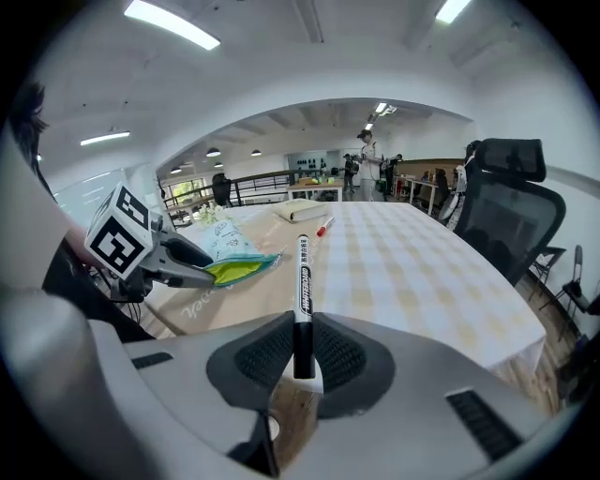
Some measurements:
distance camera the black-and-white whiteboard marker at pixel [303, 280]
Report lengths in cm.
Answer: 12.5 cm
Would the pouch at pixel [225, 247] be more than 60 cm from the camera in this shot? Reply YES or NO.
Answer: NO
how about the surface at [406, 329], is it farther than 26 cm from the camera
Reply YES or NO.
Answer: NO
Could you check which is nearer to the camera, the surface at [325, 136] or the surface at [236, 314]?
Answer: The surface at [236, 314]
